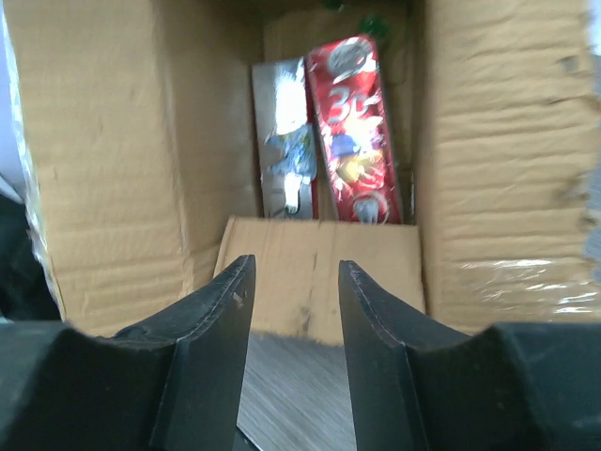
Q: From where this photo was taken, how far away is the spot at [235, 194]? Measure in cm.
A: Somewhere near 28.4 cm.
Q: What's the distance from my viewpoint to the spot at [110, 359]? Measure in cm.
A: Maybe 4.4 cm.
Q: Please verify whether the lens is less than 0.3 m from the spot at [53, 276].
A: Yes.
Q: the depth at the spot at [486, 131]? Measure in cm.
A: That's 19.2 cm.
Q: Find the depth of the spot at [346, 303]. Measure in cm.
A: Its depth is about 12.9 cm.
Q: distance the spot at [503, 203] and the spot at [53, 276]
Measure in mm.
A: Around 250 mm.
